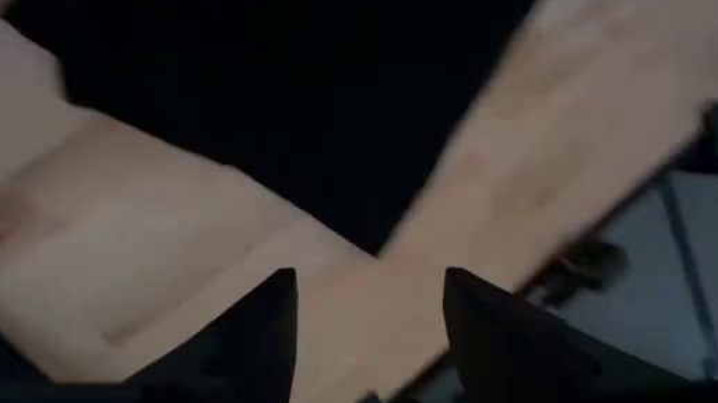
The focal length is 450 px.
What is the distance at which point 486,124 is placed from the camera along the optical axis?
414mm

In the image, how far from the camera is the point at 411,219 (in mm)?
399

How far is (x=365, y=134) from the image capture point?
36.7 cm

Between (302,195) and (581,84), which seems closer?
(302,195)

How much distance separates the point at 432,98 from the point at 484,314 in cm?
32.5

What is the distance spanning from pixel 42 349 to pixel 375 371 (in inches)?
10.41

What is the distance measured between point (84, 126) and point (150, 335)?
6.17 inches

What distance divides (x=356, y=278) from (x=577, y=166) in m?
0.256

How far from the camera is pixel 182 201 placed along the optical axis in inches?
12.66

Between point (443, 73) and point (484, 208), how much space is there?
130mm

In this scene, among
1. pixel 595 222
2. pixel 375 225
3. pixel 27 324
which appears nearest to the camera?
pixel 27 324

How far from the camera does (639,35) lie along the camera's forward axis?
0.467m

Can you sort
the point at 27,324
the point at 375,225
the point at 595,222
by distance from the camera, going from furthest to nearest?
the point at 595,222 > the point at 375,225 > the point at 27,324

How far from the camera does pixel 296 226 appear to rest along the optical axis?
0.359 meters

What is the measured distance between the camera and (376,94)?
36.5cm

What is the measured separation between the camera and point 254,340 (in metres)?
0.067

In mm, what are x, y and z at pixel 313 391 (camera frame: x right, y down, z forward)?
(-40, 165, 389)

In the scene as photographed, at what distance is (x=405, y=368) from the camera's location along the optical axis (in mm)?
424

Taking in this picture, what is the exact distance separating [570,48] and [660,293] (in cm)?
194.4

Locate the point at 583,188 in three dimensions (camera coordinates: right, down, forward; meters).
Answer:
(0.230, -0.013, 0.474)

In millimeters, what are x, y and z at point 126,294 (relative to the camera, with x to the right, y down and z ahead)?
(-168, 67, 316)

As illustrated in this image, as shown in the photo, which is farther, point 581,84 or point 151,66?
point 581,84

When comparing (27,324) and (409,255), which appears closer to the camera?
(27,324)
